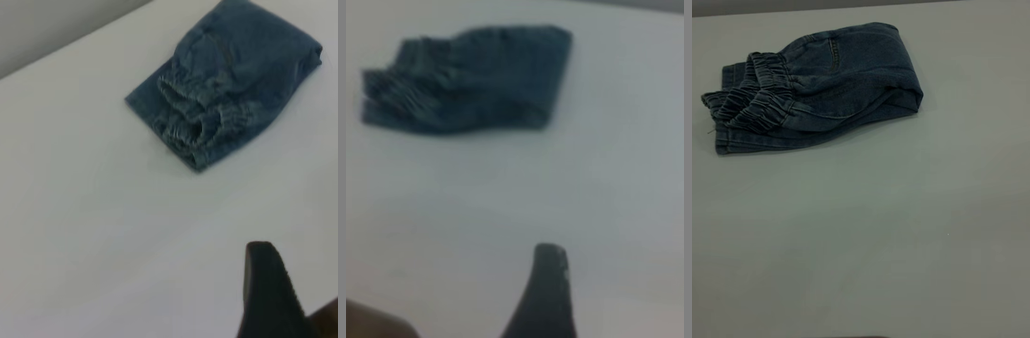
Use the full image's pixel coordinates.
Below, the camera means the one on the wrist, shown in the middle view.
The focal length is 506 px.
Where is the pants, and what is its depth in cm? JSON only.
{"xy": [480, 79], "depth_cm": 70.1}
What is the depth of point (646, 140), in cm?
62.9
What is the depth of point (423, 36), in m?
0.83
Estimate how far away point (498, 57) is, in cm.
73.9
